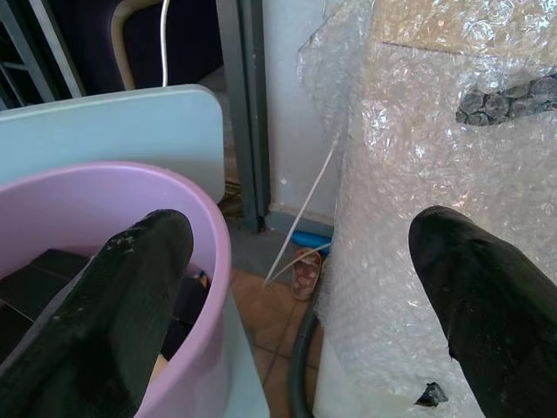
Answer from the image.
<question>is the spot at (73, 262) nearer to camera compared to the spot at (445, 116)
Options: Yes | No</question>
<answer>No</answer>
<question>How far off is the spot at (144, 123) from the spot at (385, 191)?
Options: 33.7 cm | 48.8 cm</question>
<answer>33.7 cm</answer>
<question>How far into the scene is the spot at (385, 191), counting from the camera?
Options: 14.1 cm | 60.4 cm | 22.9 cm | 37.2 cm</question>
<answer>22.9 cm</answer>
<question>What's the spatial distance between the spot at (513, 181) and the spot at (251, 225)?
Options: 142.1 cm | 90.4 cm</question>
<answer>90.4 cm</answer>
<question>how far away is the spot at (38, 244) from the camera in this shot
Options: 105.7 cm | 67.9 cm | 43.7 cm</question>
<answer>43.7 cm</answer>
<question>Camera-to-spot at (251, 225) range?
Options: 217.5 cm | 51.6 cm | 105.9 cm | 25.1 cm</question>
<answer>105.9 cm</answer>
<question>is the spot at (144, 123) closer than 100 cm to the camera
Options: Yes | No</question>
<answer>Yes</answer>
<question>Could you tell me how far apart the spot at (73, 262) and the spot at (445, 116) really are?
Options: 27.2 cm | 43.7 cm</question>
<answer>43.7 cm</answer>
